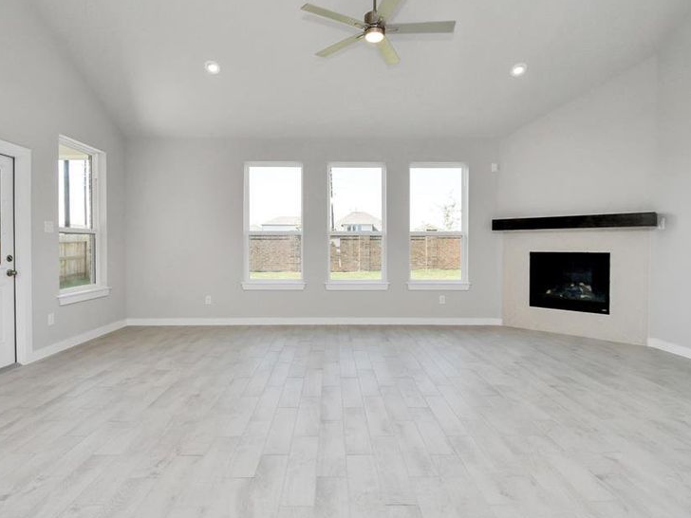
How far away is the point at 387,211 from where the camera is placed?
6.04 metres

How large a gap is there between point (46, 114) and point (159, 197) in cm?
181

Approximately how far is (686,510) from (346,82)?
474 centimetres

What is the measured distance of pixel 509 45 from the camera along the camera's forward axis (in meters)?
4.38

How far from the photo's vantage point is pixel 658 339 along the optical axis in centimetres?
478

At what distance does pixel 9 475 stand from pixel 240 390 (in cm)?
153

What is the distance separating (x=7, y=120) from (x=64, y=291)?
1.93m

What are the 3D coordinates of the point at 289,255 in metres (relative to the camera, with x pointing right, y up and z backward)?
(-0.85, 0.05, -6.12)

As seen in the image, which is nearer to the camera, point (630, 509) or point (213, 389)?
point (630, 509)

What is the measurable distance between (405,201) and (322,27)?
8.75 feet

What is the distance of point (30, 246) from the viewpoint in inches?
161

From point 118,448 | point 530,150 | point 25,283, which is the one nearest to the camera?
point 118,448

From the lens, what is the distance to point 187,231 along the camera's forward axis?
5.96 meters

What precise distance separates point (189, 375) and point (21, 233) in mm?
2235

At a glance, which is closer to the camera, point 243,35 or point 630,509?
point 630,509

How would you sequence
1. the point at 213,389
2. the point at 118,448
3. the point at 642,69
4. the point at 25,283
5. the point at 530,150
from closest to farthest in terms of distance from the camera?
the point at 118,448
the point at 213,389
the point at 25,283
the point at 642,69
the point at 530,150

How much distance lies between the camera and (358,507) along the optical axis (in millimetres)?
1889

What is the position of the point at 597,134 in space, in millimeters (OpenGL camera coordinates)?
(3162, 1570, -5131)

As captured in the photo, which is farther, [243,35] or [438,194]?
[438,194]

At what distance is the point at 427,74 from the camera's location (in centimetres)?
481

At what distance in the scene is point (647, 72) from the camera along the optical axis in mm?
4746

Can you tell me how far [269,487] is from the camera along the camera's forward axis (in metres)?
2.03

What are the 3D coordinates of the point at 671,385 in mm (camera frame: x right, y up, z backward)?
(2770, -1074, -3526)
